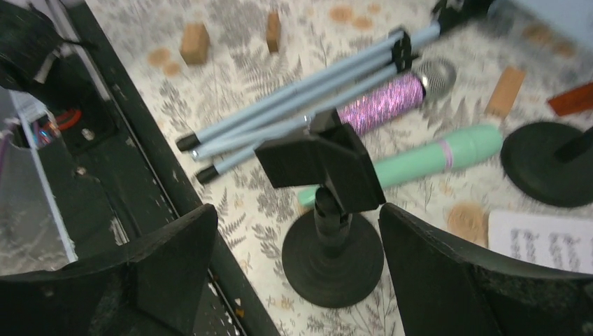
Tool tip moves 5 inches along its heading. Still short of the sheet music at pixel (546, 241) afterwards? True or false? False
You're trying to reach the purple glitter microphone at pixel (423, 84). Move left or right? I'm going with right.
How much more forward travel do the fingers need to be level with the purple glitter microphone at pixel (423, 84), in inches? 9.3 inches.
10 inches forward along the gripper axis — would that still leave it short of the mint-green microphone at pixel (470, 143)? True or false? False
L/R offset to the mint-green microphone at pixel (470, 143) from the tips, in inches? Probably 7.4 inches to the right.
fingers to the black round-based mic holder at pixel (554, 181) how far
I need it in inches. Close to 13.1 inches.
